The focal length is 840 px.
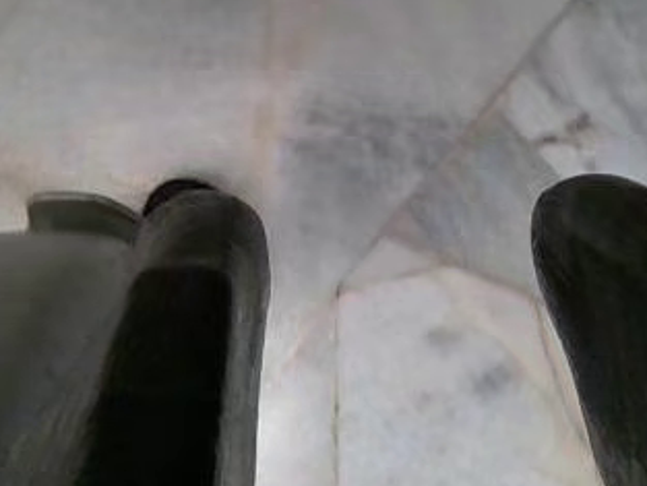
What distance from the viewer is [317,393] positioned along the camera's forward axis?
2.135 ft

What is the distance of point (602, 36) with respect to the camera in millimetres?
630

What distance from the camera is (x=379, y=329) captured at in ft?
2.12

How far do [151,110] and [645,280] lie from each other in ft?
1.86

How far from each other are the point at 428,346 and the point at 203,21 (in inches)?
11.79

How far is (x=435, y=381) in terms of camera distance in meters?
0.65

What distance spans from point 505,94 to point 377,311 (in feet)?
0.63

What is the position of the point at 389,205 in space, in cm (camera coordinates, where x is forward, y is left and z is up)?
(63.4, -5.0, 2.9)

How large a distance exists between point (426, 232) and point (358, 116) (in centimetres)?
10.2

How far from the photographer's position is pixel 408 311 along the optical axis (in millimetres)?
645

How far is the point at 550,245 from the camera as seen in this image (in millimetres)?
97

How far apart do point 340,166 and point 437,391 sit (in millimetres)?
189

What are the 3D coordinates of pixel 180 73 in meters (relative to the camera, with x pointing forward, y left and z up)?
(0.610, 0.107, 0.127)

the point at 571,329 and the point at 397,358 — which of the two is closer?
the point at 571,329

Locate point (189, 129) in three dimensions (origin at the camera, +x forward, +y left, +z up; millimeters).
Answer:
(616, 101, 85)

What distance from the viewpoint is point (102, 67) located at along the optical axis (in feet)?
1.99

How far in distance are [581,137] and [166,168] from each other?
31.8 cm

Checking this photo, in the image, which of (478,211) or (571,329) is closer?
(571,329)

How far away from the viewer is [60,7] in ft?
1.96

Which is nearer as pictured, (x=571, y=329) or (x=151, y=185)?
(x=571, y=329)

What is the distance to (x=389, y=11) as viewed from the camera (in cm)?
61.4
